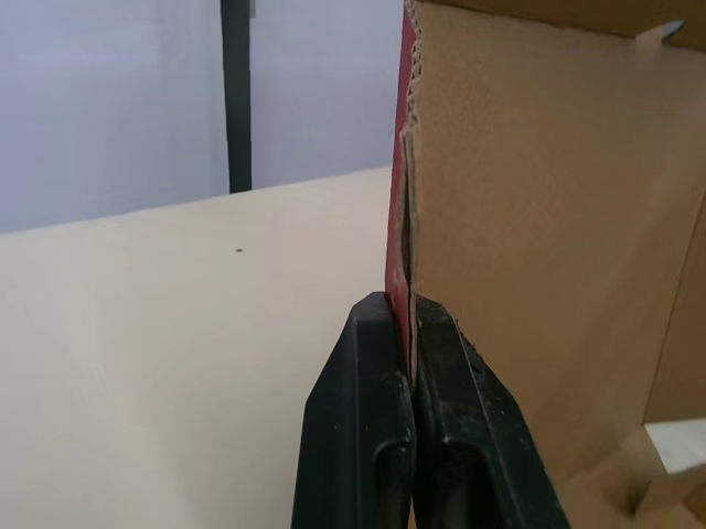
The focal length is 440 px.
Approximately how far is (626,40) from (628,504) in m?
0.23

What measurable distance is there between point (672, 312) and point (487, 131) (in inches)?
7.06

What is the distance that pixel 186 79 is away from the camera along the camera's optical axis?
0.58 m

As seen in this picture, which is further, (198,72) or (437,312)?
(198,72)

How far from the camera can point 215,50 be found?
581 millimetres

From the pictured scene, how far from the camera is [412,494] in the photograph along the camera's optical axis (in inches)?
2.49

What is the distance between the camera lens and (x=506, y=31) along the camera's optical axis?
0.477 ft

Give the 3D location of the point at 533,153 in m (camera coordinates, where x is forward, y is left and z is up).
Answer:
(0.160, -0.066, 0.041)

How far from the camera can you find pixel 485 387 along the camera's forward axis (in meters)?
0.06

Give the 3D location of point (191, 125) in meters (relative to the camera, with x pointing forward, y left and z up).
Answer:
(0.620, 0.233, 0.201)

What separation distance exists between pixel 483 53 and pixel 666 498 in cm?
25.4

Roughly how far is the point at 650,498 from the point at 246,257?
1.169 feet

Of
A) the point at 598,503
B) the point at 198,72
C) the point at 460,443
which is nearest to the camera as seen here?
the point at 460,443

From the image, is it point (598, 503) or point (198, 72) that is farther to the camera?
point (198, 72)

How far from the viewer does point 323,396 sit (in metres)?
0.06

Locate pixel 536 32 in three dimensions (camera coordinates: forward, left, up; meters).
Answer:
(0.149, -0.063, 0.081)

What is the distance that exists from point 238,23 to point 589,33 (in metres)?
0.54

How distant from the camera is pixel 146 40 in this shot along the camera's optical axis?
1.743ft

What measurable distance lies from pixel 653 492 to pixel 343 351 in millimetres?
250

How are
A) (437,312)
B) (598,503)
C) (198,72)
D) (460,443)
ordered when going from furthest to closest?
(198,72) > (598,503) > (437,312) > (460,443)

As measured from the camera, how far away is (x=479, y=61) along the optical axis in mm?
144

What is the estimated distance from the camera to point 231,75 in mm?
611
